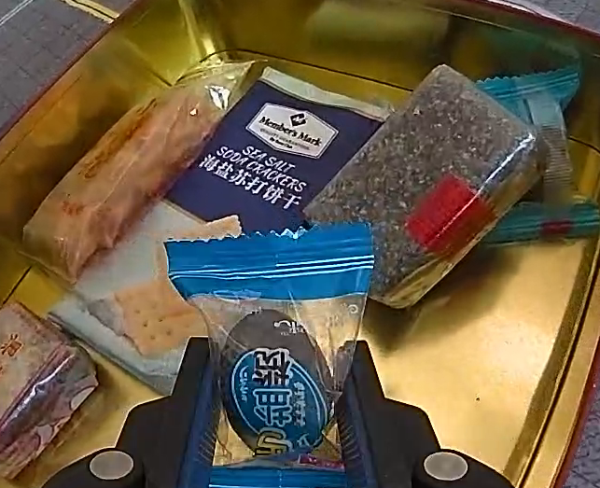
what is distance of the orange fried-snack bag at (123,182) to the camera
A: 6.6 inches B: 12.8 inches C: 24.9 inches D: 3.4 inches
A: 6.6 inches
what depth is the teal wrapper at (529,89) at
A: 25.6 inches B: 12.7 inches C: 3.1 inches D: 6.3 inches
D: 6.3 inches
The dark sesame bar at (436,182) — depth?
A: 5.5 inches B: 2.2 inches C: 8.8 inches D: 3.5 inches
A: 5.5 inches
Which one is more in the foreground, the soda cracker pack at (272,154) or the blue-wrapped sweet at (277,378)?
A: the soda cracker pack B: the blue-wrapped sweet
B: the blue-wrapped sweet
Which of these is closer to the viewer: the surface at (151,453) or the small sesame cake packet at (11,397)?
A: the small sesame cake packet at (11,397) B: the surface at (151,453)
B: the surface at (151,453)
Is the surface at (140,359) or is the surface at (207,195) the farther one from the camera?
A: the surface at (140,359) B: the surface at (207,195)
B: the surface at (207,195)
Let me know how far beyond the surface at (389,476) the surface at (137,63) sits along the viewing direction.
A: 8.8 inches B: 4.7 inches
B: 4.7 inches
